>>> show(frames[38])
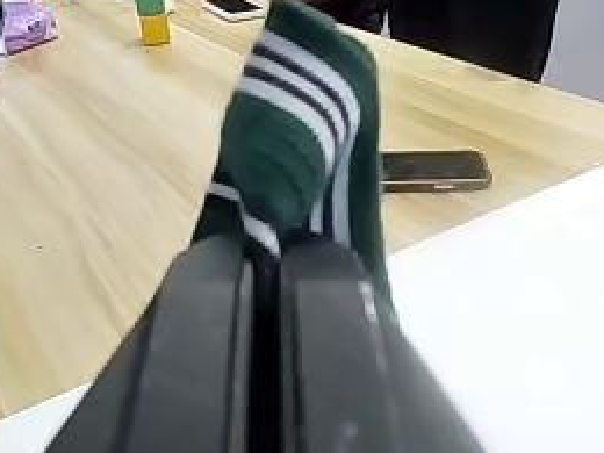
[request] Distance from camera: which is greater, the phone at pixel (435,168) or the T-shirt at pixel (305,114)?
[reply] phone
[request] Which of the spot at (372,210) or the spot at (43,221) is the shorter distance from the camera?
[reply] spot at (372,210)
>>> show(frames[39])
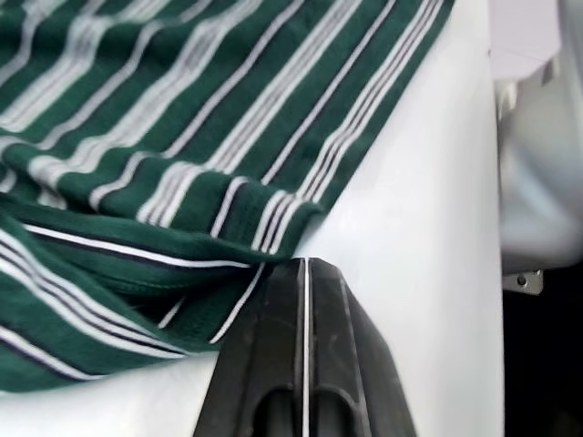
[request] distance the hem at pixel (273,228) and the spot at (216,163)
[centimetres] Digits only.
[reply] 4.2
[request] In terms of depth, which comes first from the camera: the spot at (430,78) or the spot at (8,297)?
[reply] spot at (8,297)
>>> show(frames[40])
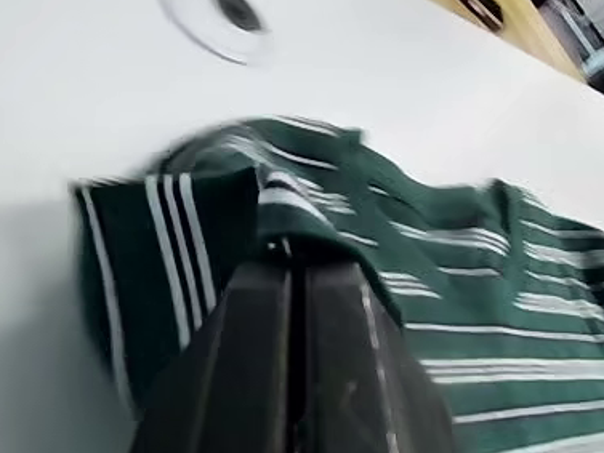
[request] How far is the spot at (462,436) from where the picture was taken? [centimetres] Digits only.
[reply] 17.4
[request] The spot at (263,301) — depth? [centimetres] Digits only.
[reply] 7.1
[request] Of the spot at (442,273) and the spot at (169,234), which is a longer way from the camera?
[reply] spot at (442,273)
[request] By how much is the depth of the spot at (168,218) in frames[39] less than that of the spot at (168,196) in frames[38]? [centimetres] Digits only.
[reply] 51.0
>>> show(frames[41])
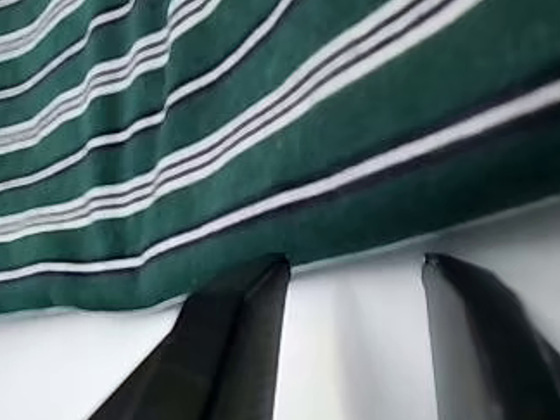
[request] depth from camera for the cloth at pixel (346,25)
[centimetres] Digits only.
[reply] 10.5
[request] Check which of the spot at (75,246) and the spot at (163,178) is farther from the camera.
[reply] spot at (75,246)
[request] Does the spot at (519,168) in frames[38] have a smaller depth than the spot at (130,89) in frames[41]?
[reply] No
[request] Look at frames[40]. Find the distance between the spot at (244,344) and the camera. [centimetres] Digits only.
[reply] 6.4
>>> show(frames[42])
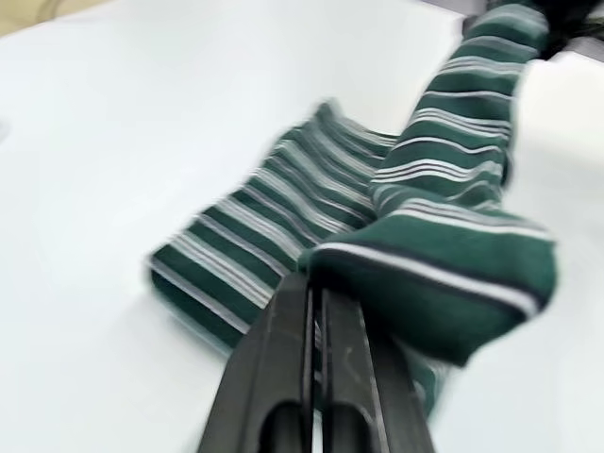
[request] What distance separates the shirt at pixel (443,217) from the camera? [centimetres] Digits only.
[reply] 7.7
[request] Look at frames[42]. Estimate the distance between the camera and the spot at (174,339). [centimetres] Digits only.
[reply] 15.1
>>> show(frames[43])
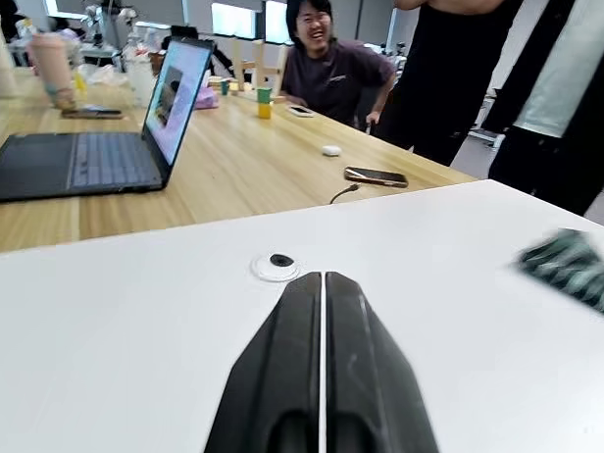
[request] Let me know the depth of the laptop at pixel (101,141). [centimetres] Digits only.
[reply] 61.1
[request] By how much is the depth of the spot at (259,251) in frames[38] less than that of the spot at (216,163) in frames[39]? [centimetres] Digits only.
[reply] 3.7
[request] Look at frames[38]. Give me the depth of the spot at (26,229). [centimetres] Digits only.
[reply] 57.4
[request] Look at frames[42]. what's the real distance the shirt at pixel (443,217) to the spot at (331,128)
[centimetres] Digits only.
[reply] 22.3
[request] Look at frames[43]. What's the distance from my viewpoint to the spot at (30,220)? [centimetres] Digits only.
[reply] 38.0
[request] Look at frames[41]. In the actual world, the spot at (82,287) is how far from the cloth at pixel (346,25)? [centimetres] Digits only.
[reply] 12.9
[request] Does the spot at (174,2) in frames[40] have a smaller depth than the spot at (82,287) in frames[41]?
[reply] No
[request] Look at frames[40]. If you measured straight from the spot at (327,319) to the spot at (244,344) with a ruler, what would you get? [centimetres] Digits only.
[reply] 1.2
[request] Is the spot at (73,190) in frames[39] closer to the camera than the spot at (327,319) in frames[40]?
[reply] No
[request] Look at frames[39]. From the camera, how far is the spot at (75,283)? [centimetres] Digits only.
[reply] 9.7
